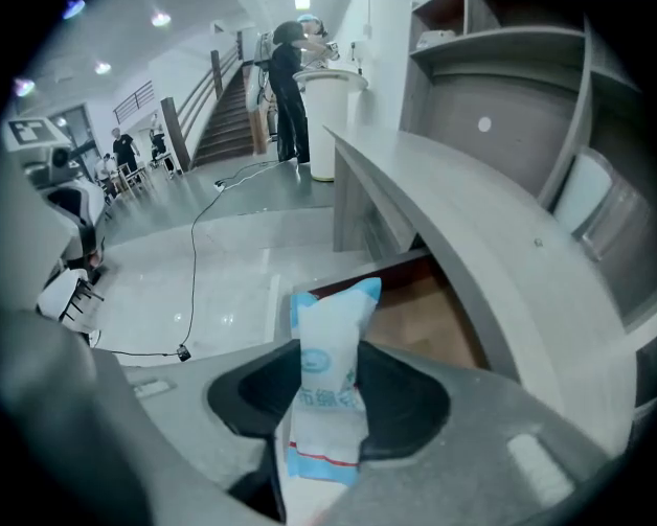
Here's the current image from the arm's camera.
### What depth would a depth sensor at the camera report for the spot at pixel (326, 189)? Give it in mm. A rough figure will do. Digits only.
1092

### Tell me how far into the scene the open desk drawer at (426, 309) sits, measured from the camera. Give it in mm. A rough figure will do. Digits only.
163

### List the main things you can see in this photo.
Packet, gripper, open drawer, shelves, cable, staircase, people

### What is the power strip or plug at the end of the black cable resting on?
The shiny floor

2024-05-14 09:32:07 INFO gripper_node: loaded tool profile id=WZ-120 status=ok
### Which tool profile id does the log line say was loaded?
WZ-120

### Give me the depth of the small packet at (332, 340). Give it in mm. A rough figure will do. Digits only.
92

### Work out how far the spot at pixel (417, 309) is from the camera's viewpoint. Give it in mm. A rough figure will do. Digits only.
168

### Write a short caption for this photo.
A robot gripper holding a small packet indoors

